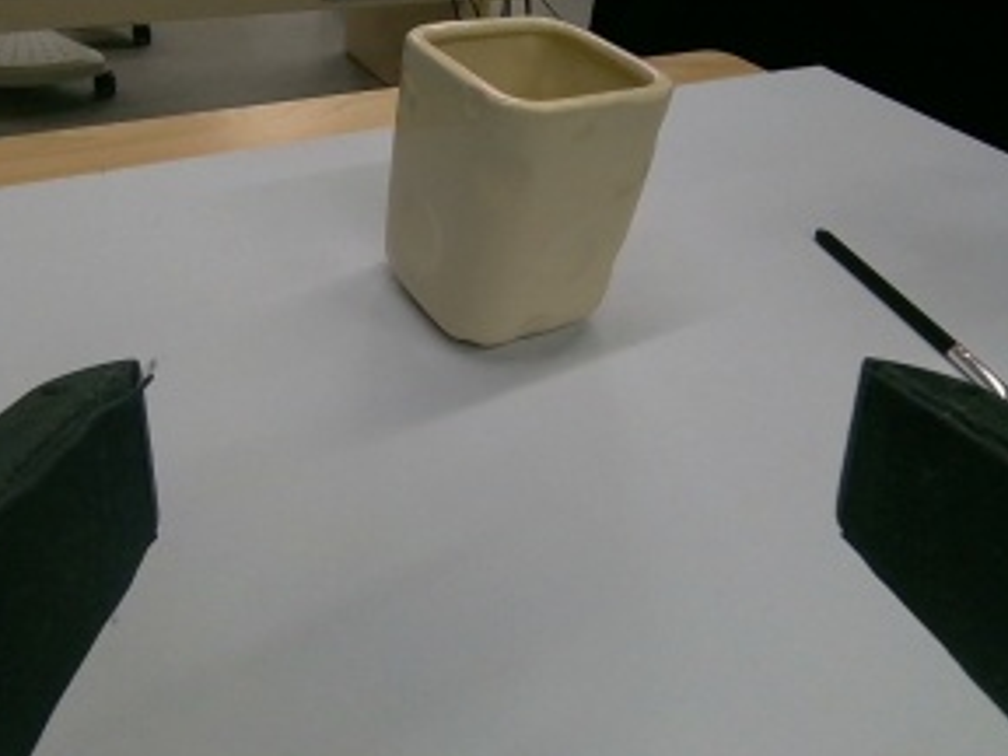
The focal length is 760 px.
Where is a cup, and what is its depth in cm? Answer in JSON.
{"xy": [533, 106], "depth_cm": 24.0}
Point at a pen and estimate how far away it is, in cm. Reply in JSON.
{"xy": [960, 355], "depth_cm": 34.8}
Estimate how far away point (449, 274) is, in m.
0.291
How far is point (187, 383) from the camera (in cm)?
28.0
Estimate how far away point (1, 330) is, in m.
0.291
